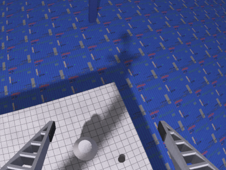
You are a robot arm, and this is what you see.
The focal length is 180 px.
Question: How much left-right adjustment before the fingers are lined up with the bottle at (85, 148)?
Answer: Left: 3.5 cm.

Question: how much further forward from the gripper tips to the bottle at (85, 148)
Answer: 14.9 cm.

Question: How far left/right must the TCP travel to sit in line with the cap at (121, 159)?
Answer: Right: 6.5 cm.

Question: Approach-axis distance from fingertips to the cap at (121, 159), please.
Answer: 23.8 cm.

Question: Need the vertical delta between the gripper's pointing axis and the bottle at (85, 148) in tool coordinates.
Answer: Down: 17.8 cm.

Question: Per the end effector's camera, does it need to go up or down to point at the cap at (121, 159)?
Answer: Down.

